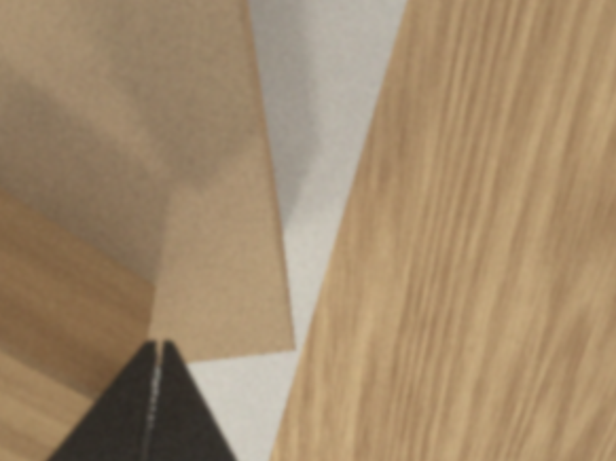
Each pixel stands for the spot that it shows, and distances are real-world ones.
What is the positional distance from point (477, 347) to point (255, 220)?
4.59 inches

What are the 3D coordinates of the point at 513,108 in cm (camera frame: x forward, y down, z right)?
(16.4, -3.1, 5.0)

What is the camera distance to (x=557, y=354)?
8.42 inches

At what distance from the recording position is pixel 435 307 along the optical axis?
19.8 cm

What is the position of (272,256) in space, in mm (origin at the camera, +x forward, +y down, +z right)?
(124, 5, -8)

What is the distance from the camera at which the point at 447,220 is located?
7.13 inches

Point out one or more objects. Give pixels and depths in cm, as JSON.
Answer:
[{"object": "box", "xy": [49, 106], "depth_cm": 10.3}]

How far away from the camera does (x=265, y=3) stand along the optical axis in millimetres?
142

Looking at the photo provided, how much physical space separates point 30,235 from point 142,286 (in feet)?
0.08

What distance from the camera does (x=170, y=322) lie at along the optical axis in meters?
0.13

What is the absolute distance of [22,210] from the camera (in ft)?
0.36

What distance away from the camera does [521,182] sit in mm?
176

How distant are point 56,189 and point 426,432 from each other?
16.7cm

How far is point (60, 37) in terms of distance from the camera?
0.316 feet
